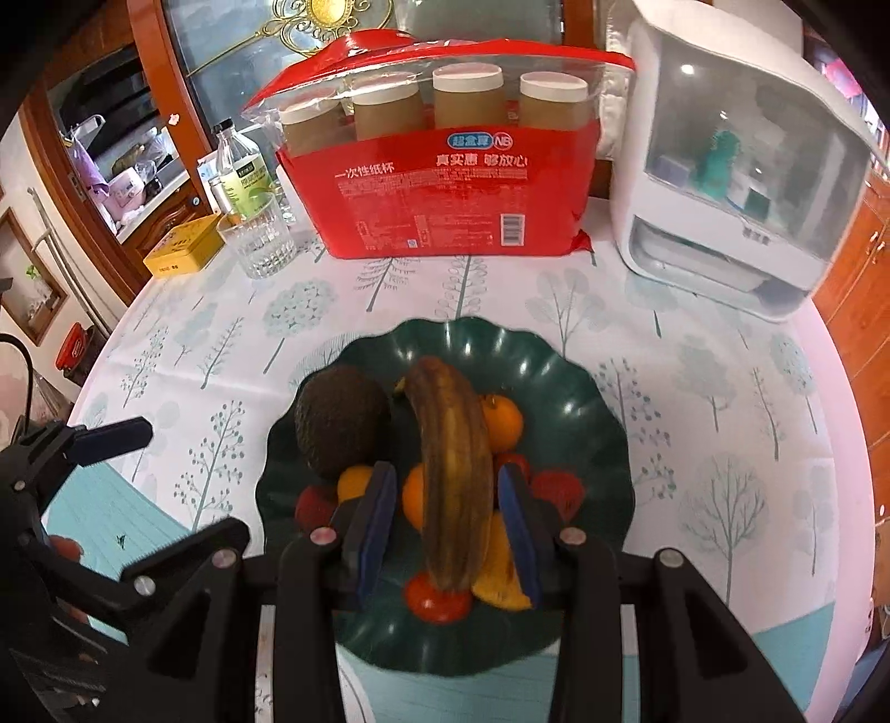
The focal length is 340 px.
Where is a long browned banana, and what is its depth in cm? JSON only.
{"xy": [459, 475], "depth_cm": 14.1}
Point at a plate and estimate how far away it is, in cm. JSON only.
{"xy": [573, 432], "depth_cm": 21.0}
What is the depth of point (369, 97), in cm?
18.8
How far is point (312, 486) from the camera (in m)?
0.195
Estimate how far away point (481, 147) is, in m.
0.218
